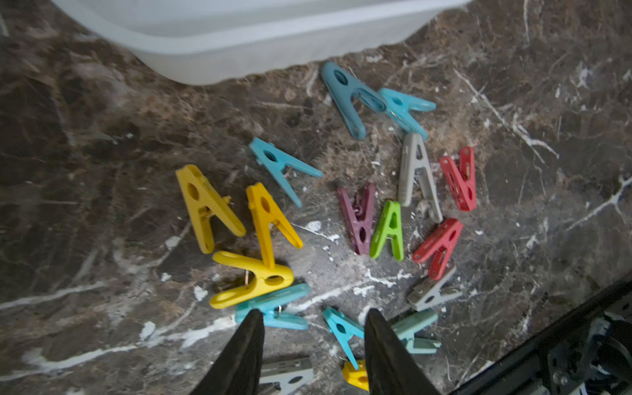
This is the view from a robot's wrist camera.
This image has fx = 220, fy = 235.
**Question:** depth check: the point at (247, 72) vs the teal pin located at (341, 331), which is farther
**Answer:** The teal pin located at (341, 331) is more distant.

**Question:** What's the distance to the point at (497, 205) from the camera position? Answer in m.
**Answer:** Around 0.234 metres.

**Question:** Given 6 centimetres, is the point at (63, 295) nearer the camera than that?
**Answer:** no

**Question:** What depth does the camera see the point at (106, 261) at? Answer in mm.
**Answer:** Roughly 142 millimetres from the viewpoint.

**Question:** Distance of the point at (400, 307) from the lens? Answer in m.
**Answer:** It's 0.207 metres away.

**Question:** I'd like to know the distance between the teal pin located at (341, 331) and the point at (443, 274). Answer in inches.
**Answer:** approx 4.3 inches

